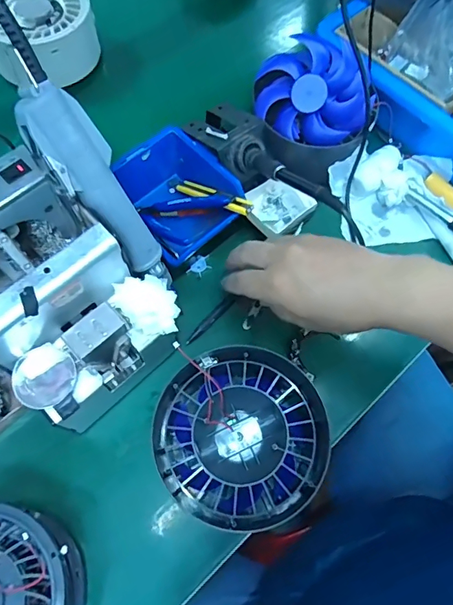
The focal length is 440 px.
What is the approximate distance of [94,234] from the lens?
0.32 metres

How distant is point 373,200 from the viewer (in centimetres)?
50.8

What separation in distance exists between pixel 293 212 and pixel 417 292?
197 mm

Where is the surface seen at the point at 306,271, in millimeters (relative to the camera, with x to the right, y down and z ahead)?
(65, -25, 356)

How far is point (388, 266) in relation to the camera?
1.163 feet

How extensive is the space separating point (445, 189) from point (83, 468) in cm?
48.7

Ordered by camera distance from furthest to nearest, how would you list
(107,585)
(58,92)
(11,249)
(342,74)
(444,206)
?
(444,206) > (342,74) > (107,585) > (11,249) > (58,92)

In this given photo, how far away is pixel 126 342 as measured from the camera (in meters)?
0.36

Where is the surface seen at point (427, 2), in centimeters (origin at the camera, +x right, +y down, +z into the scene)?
(21.0, -31.2, 45.5)

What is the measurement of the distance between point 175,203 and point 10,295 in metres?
0.21

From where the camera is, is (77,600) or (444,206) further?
(444,206)

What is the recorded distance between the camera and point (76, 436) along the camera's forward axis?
392 mm

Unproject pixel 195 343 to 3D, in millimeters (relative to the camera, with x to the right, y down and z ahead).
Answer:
(-32, 42, 443)

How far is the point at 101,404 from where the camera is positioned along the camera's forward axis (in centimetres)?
39.8

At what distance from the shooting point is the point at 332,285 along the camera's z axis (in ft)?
1.15

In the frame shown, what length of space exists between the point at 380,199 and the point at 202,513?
1.270ft

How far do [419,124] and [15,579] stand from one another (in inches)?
22.69

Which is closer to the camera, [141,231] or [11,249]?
[11,249]

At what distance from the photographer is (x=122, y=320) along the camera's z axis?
350 millimetres

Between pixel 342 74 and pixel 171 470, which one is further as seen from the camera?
pixel 342 74

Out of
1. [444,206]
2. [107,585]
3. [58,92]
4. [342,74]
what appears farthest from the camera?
[444,206]

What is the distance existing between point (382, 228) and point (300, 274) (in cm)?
19.2

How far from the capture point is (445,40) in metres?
0.47
